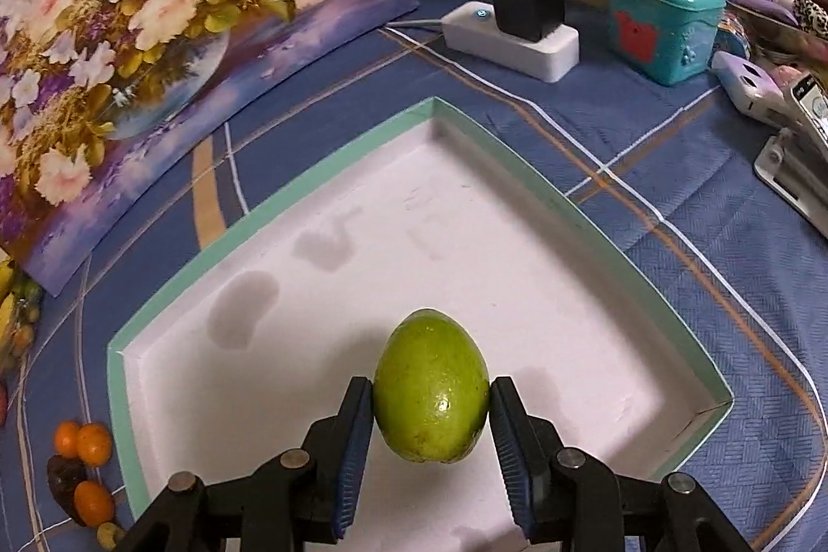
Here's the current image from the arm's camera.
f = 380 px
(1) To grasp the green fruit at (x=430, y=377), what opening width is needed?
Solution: 36 mm or so.
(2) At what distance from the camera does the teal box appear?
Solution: About 172 mm.
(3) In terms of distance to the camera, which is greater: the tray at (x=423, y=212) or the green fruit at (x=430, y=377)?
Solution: The tray is more distant.
